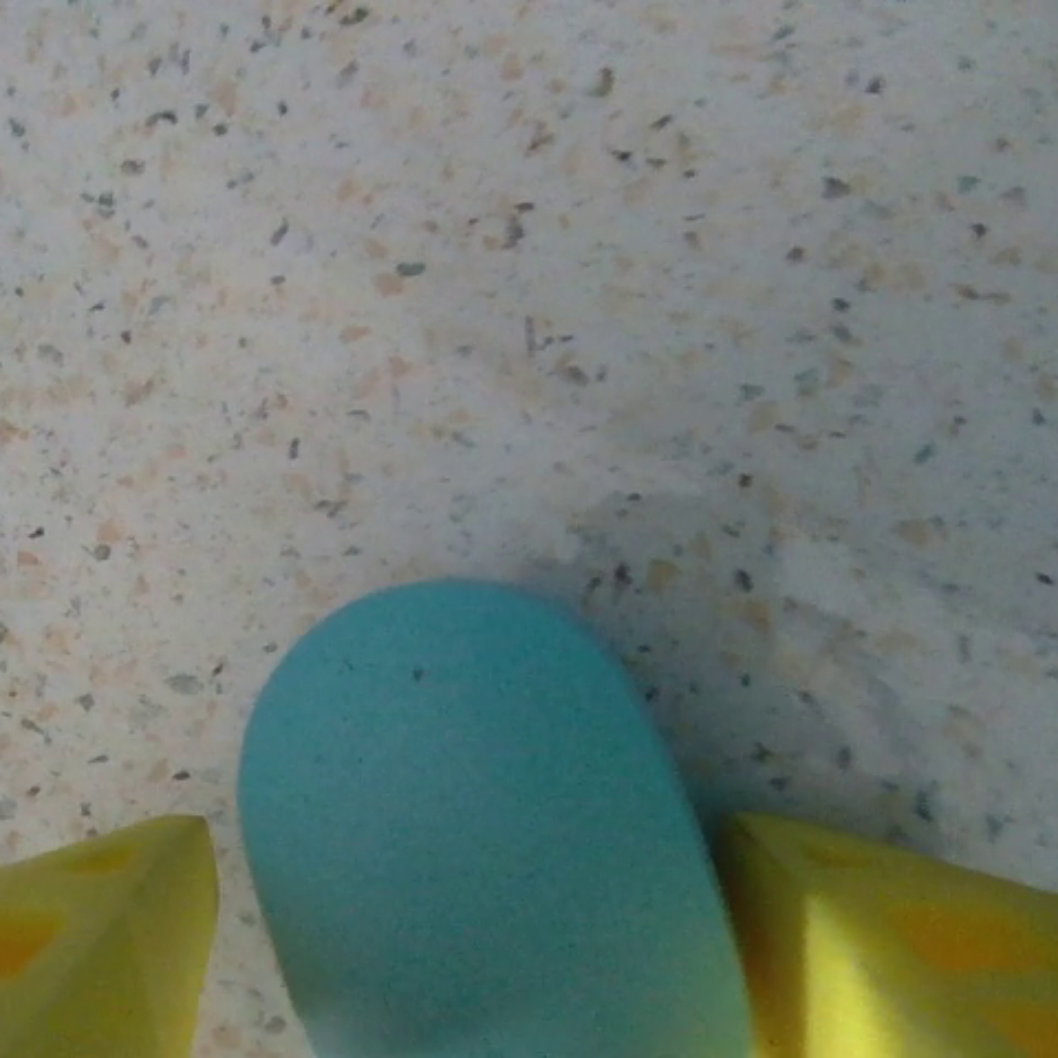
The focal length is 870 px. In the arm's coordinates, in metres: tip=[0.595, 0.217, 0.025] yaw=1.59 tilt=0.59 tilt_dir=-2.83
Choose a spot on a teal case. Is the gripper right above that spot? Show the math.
Teal case: at (468, 838)
Where the gripper would land: (461, 858)
Gap right in the image ≈ 0.004 m
Gap up in the image ≈ 0.007 m
Image right, in the arm's axes = (cos(yaw), sin(yaw)) = (cos(1.59), sin(1.59)) = (-0.019, 1.000)
Image up, in the arm's axes = (-sin(yaw), cos(yaw)) = (-1.000, -0.019)
Move = gap right * image right + gap up * image up = 0.004 * (-0.019, 1.000) + 0.007 * (-1.000, -0.019) = (-0.007, 0.004) m
Target = tip + move = (0.595, 0.217) + (-0.007, 0.004) = (0.588, 0.221) m
Length of the move = sqrt((-0.007)^2 + 0.004^2) = 0.008 m
Lined up (within 0.02 m)? 0.008 < 0.02, so yes
